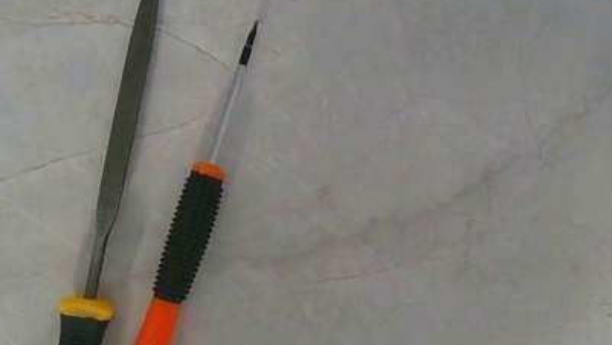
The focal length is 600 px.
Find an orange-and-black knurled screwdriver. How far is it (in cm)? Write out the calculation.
Pixel: (194, 219)
Opposite edges: (171, 226), (207, 238)
Size in the image = √((207 - 171)² + (238 - 226)²) = 38 px
True size ≈ 1.2 cm
Distance = focal length · true size / size in the image = 600 · 1.2 / 38 = 18.9 cm
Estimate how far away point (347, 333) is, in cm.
21.8
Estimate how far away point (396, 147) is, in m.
0.217
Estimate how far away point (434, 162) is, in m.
0.220
